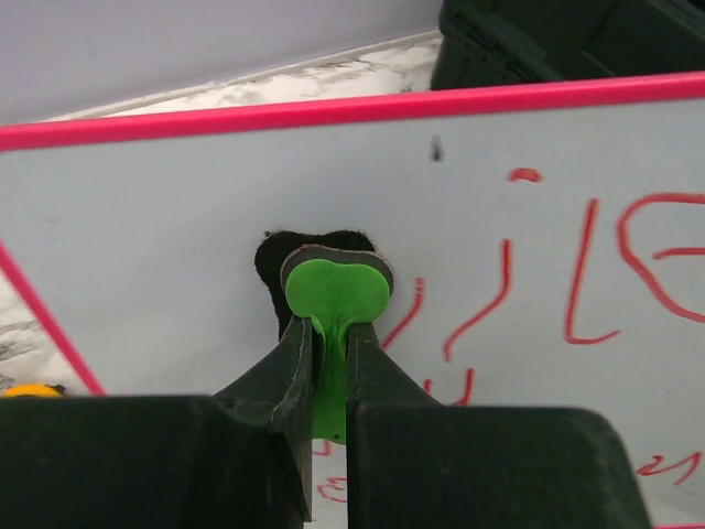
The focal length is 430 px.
<question>Please give distance of the small green-handled felt eraser seen at (336,289) from the spot at pixel (571,140). I need it in mm. Tell me briefly.</question>
<answer>It's about 78 millimetres.</answer>
<question>Please tell me the depth of the small green-handled felt eraser seen at (336,289) as seen from the camera. I need it in mm. Tell me briefly.</question>
<answer>Roughly 127 millimetres from the viewpoint.</answer>
<question>Check which of the spot at pixel (376,32) and the spot at pixel (284,227) is farther from the camera. Tell me briefly.</question>
<answer>The spot at pixel (376,32) sits farther back.</answer>
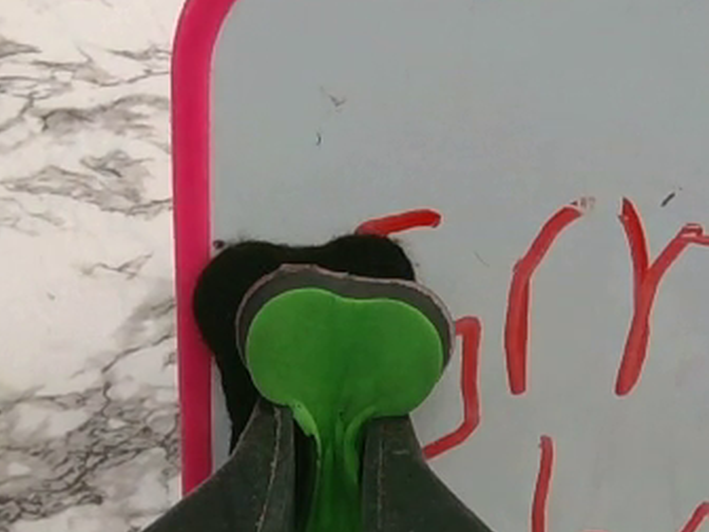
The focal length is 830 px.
<question>Please give distance of the green eraser seen at (338,349) from the spot at pixel (547,254). I need it in mm. Tell me briefly.</question>
<answer>It's about 46 millimetres.</answer>
<question>Please tell me the depth of the green eraser seen at (338,349) as seen from the camera. I need it in mm. Tell me briefly.</question>
<answer>Roughly 127 millimetres from the viewpoint.</answer>
<question>Check which of the spot at pixel (144,51) and the spot at pixel (110,332) is farther from the camera. Tell me briefly.</question>
<answer>The spot at pixel (144,51) sits farther back.</answer>
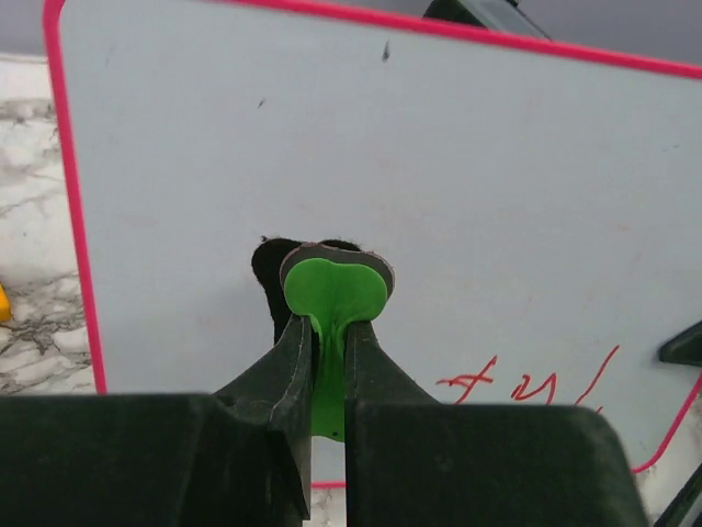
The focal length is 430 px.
<question>Please give distance of the green eraser seen at (335,291) from the lettering seen at (527,385). I need it in mm. Tell me briefly.</question>
<answer>It's about 225 millimetres.</answer>
<question>Please tell me the depth of the green eraser seen at (335,291) as seen from the camera. I need it in mm. Tell me briefly.</question>
<answer>Roughly 130 millimetres from the viewpoint.</answer>
<question>Check which of the spot at pixel (330,183) and the lettering seen at (527,385) is farther from the camera. Tell me briefly.</question>
<answer>The lettering seen at (527,385) sits farther back.</answer>
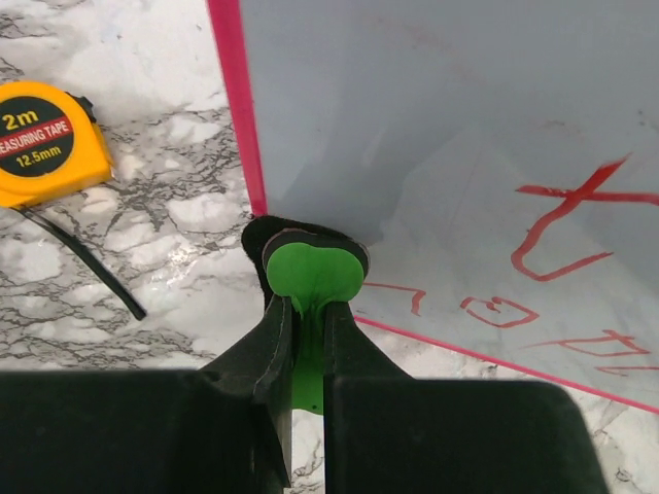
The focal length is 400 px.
<question>Please give distance of the green eraser seen at (315,272) from the yellow tape measure seen at (46,140). I need it in mm. Tell me briefly.</question>
<answer>It's about 163 millimetres.</answer>
<question>Please tell me the depth of the green eraser seen at (315,272) as seen from the camera. I need it in mm. Tell me briefly.</question>
<answer>Roughly 130 millimetres from the viewpoint.</answer>
<question>Check which of the spot at pixel (532,153) and the yellow tape measure seen at (46,140) is farther from the camera. Tell me briefly.</question>
<answer>The yellow tape measure seen at (46,140) sits farther back.</answer>
